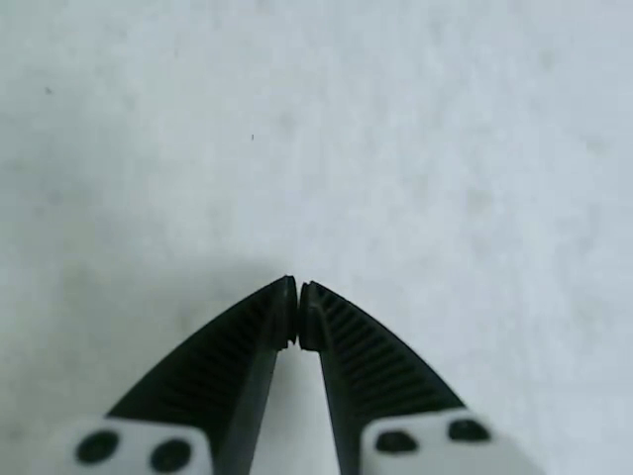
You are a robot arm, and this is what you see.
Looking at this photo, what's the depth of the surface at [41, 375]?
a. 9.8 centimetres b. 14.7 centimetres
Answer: b
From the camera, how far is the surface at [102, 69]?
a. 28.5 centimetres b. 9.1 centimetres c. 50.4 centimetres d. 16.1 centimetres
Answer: d
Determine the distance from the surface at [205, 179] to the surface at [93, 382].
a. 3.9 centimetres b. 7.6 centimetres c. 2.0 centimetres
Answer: b
